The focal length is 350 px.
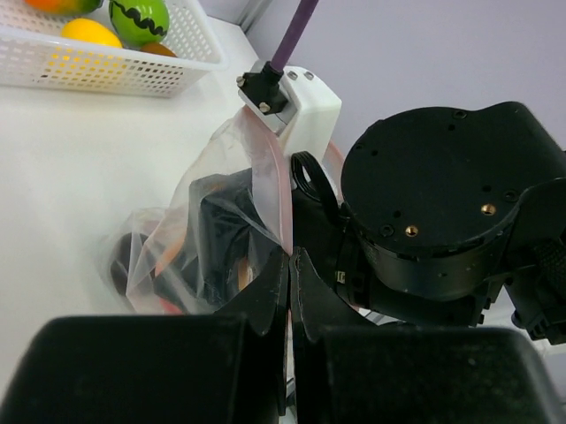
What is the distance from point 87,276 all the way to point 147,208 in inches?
4.11

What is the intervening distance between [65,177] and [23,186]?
0.040 m

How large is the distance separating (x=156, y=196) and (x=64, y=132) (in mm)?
126

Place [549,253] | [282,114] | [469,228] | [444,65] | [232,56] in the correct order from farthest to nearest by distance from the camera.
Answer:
[232,56] → [444,65] → [282,114] → [549,253] → [469,228]

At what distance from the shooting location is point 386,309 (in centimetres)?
17.4

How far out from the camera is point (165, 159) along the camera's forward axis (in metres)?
0.476

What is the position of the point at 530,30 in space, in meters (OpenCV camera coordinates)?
(0.365, -0.274, 0.514)

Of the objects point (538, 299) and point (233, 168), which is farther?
point (233, 168)

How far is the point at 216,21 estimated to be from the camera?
0.757 m

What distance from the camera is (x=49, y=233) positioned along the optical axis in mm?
337

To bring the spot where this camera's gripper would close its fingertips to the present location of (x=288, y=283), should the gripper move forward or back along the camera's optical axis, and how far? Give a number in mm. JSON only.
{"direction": "back", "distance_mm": 44}

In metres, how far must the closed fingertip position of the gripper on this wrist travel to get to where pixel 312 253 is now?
0.041

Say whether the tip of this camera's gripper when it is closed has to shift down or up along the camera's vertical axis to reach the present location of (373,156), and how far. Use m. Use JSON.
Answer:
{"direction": "up", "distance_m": 0.038}

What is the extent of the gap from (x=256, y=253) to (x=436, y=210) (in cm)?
10.1

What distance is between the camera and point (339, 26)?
0.702 meters

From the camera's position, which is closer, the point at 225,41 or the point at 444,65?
the point at 444,65

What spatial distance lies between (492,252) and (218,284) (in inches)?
5.19

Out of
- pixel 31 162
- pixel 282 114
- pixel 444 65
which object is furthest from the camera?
pixel 444 65

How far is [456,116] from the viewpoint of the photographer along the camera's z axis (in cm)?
11.6

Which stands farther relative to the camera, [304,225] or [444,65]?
[444,65]

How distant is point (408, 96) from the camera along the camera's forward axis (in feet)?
2.101

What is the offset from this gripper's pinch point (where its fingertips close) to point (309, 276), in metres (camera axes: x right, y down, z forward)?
(0.006, 0.001, -0.039)

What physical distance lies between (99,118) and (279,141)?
35.9cm

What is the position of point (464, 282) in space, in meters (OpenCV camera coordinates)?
(0.063, 0.025, 0.122)

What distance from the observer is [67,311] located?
31.4 cm

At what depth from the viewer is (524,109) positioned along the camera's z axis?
109 mm

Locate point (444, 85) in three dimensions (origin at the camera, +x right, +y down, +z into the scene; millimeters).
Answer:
(274, -223, 599)
